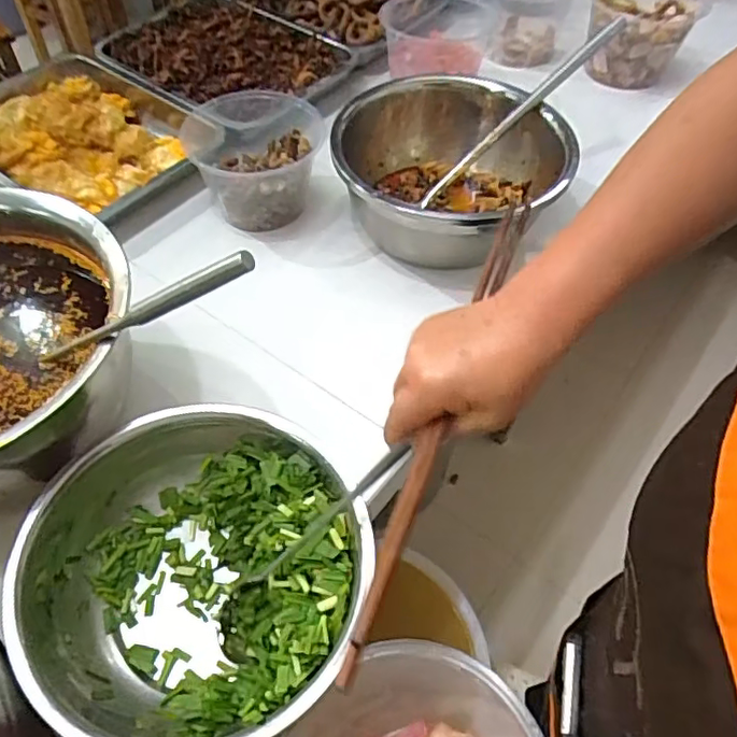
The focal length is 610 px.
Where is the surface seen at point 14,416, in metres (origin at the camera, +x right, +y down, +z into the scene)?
(-0.280, 0.038, 0.468)

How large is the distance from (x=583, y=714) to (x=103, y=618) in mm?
362

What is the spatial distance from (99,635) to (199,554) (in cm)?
9.7

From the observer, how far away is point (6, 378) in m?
0.49

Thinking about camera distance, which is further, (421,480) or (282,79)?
(282,79)

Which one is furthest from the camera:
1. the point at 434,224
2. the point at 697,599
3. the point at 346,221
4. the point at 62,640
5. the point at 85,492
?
the point at 346,221

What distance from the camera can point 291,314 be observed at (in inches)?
28.38

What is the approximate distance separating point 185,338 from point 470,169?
430 millimetres

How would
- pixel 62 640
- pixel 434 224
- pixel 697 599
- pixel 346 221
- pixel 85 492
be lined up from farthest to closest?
1. pixel 346 221
2. pixel 434 224
3. pixel 85 492
4. pixel 62 640
5. pixel 697 599

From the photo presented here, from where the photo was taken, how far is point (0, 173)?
2.538ft

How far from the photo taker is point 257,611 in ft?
1.50

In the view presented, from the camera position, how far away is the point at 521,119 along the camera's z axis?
76.8 centimetres

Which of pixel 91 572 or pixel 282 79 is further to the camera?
pixel 282 79

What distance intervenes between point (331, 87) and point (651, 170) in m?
0.68

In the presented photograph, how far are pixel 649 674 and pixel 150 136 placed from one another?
0.89 metres

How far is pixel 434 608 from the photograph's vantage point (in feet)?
3.03

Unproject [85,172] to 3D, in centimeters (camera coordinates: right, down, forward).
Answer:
(-38.3, -26.5, 81.9)

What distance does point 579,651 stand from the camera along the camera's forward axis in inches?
17.02

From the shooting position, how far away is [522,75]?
1041mm

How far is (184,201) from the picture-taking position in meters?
0.78

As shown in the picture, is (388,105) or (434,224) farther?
(388,105)

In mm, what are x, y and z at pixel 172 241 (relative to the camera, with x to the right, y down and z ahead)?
(-249, -160, 770)

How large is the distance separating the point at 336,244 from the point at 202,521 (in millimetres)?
384
